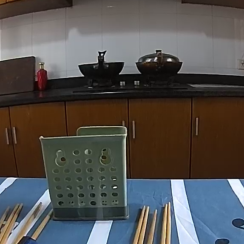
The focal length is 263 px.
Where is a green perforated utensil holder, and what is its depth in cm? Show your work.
Position in the image: (86, 176)
Edge pixels: (45, 174), (126, 172)
Apparent size = sqrt((126 - 45)**2 + (174 - 172)**2) = 81 px
Real size ~ 12.8 cm
Depth = focal length * real size / apparent size = 263 * 12.8 / 81 = 41.6 cm
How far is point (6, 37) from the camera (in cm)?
180.2
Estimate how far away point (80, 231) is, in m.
0.384
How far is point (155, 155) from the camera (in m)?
1.597
